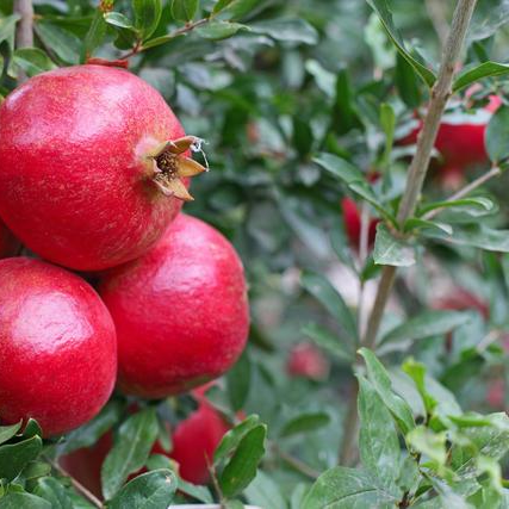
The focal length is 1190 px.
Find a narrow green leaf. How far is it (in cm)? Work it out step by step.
Location: (129, 449)
Endpoints: (104, 495), (153, 409)
Size in the image = sqrt((153 - 104)**2 + (495 - 409)**2) = 99 px
True size ~ 5.1 cm
Distance from the camera = focal length * true size / size in the image = 1190 * 5.1 / 99 = 61.3 cm
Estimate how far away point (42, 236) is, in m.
0.543
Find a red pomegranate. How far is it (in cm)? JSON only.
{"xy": [87, 165], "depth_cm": 52.1}
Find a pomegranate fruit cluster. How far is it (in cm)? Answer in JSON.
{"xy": [70, 219], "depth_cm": 53.1}
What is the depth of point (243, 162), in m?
0.818
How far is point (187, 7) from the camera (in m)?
0.579
